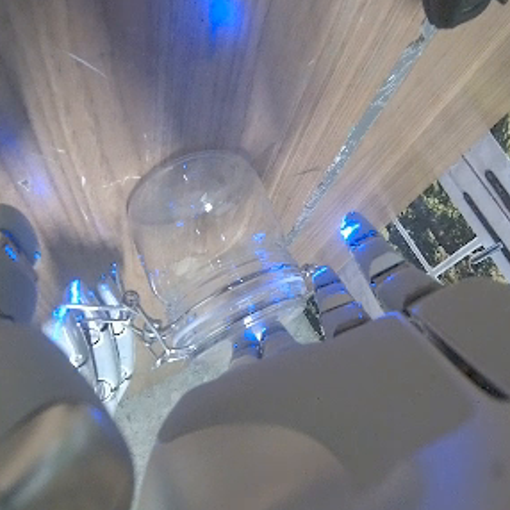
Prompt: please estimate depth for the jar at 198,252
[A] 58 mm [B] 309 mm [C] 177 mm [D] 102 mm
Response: C

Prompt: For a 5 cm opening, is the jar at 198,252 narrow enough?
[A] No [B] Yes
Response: A

